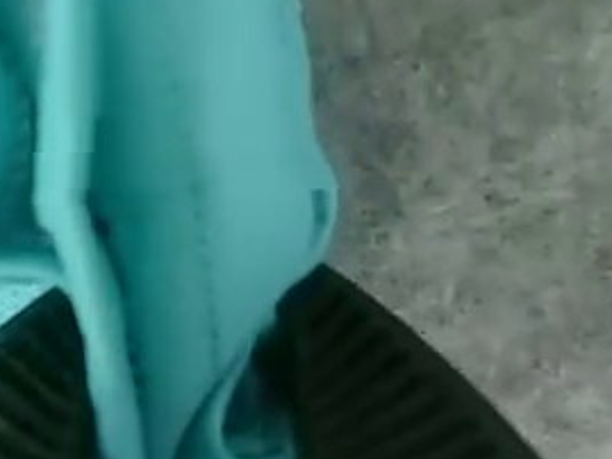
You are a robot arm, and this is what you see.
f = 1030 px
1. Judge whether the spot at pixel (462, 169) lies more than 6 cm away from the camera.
yes
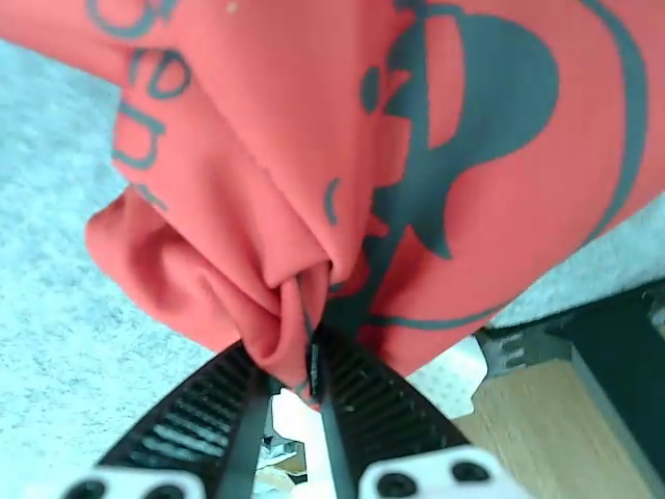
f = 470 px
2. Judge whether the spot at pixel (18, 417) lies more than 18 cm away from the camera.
yes
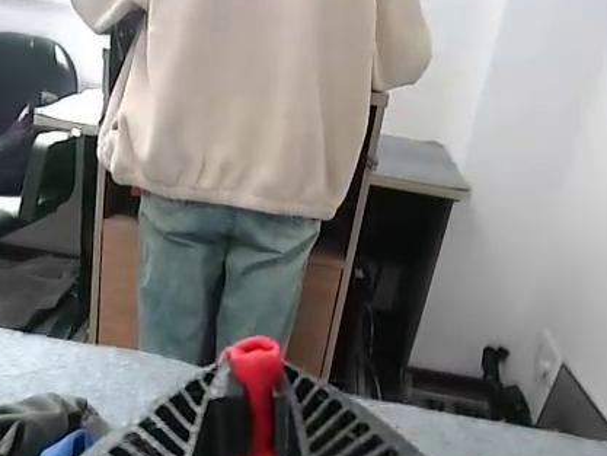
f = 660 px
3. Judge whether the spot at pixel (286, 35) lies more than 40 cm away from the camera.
yes
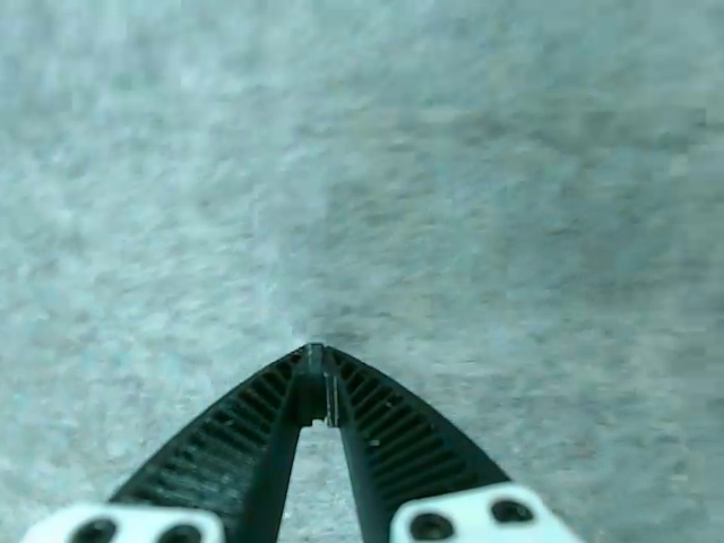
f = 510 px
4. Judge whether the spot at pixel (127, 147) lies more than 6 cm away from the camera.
yes
